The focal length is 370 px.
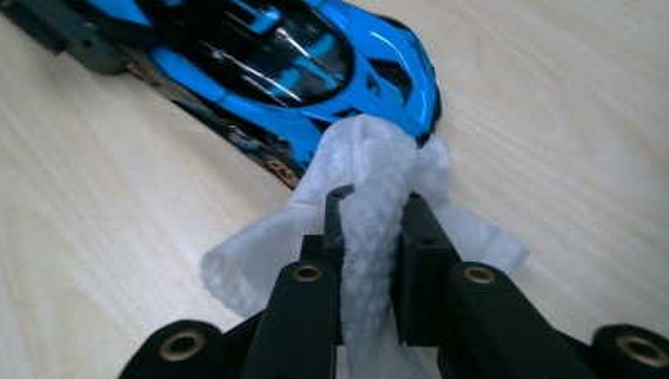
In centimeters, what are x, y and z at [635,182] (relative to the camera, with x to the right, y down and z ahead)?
(10.2, -0.3, 12.3)

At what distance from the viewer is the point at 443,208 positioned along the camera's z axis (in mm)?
99

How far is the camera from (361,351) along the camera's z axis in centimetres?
7.6

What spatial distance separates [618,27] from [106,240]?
0.22 meters

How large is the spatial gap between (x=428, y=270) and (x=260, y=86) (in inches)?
3.25

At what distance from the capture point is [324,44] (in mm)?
124

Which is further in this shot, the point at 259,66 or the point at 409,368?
the point at 259,66

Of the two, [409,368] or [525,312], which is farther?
[409,368]

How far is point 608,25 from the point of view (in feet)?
0.50

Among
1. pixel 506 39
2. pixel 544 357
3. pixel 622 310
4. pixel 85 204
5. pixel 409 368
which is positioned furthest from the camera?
pixel 506 39

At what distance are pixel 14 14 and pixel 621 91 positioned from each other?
22.8cm

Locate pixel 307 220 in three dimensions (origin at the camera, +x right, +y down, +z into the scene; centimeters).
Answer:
(-0.7, 0.8, 8.9)

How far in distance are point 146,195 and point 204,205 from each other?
0.02 meters

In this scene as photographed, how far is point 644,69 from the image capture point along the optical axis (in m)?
0.14

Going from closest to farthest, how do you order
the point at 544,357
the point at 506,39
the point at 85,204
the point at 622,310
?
the point at 544,357 < the point at 622,310 < the point at 85,204 < the point at 506,39

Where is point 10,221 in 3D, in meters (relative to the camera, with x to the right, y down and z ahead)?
(-0.117, 0.012, 0.131)

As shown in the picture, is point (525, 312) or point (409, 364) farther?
point (409, 364)

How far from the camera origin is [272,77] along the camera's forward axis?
12.1cm

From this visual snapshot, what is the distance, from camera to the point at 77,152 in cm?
14.3

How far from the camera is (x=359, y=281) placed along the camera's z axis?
7.5 cm

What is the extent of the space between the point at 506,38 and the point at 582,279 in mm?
102

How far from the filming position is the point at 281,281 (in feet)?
0.21

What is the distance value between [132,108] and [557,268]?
0.17 m
